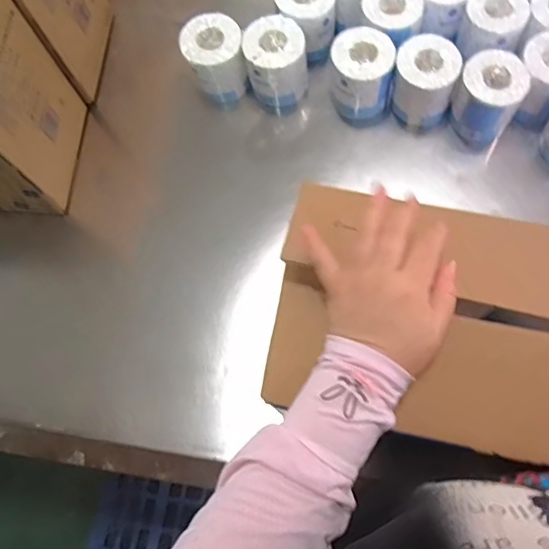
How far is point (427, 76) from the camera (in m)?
0.824
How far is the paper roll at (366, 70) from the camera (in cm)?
88.2
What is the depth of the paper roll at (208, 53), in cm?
89.9
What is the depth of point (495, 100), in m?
0.808
